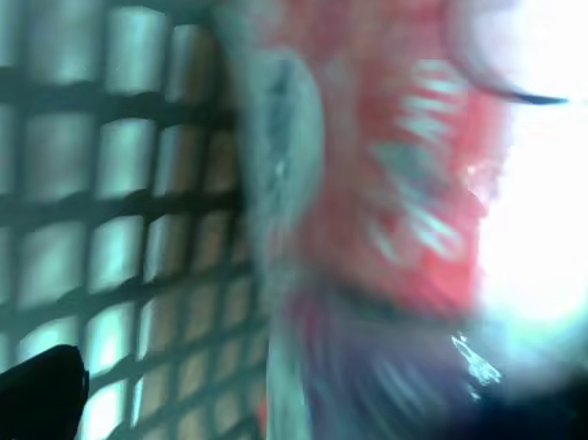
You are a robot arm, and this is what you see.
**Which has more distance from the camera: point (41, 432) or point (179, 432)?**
point (179, 432)

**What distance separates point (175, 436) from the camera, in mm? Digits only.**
218

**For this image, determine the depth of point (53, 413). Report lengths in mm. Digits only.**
86

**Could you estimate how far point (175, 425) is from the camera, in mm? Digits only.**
217

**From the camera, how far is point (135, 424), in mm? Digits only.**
199

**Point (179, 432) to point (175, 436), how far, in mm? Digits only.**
3

